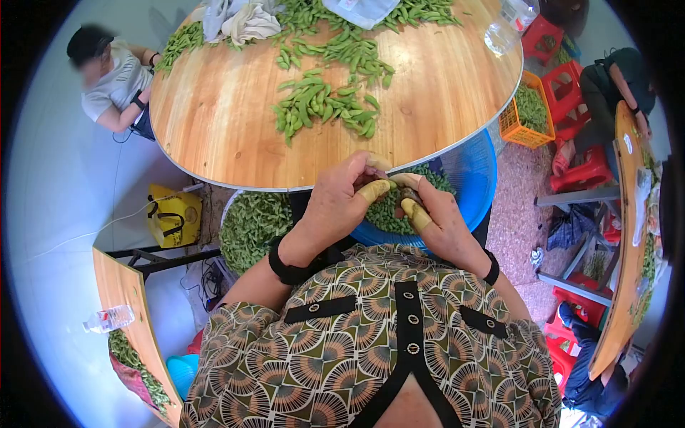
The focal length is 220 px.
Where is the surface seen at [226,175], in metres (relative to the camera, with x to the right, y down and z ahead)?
(-0.214, -0.065, 0.365)

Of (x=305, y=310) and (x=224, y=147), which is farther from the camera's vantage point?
(x=224, y=147)

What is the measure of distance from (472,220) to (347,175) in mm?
344

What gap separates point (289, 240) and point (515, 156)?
4.582 feet

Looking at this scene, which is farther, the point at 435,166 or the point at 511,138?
the point at 511,138

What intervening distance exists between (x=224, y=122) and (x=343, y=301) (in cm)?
39.1

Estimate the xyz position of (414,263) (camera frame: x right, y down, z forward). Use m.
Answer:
(0.104, 0.076, 0.294)

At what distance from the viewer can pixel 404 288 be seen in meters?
0.221

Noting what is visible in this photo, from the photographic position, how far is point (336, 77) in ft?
1.115

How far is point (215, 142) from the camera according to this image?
37.1 cm

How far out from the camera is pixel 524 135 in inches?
33.02

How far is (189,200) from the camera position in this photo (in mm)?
1108

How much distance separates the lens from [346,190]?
235 mm

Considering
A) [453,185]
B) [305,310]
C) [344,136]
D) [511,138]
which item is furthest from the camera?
[511,138]

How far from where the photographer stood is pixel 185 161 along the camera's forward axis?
15.14 inches

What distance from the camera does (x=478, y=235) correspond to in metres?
0.483

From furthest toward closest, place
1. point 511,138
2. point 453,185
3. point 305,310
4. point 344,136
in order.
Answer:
point 511,138
point 453,185
point 344,136
point 305,310

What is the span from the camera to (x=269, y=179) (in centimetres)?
34.9

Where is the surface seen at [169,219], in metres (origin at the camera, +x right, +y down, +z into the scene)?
(-0.934, 0.052, 0.924)

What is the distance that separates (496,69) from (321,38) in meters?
0.373

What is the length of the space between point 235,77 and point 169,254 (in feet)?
4.207

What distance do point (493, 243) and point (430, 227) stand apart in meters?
1.051

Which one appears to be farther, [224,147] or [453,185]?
[453,185]
